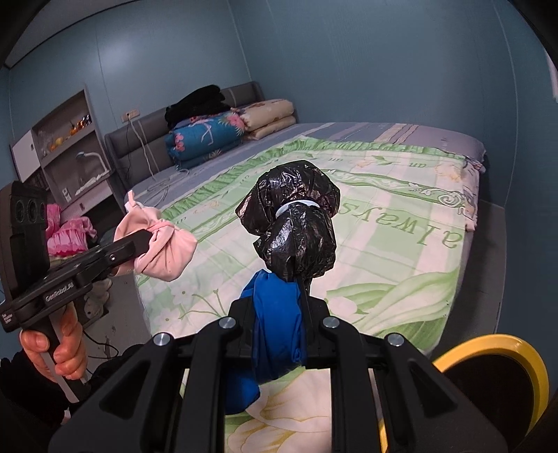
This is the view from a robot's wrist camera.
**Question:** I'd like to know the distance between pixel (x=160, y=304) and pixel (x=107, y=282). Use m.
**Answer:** roughly 1.426 m

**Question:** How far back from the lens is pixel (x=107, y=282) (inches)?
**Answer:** Approximately 50.4 in.

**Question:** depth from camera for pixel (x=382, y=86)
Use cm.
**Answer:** 124.2 cm from the camera.

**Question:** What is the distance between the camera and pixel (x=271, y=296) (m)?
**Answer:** Around 0.095 m.

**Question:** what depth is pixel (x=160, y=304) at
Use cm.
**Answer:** Depth: 42.6 cm.

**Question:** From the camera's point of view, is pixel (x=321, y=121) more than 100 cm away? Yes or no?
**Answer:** Yes.

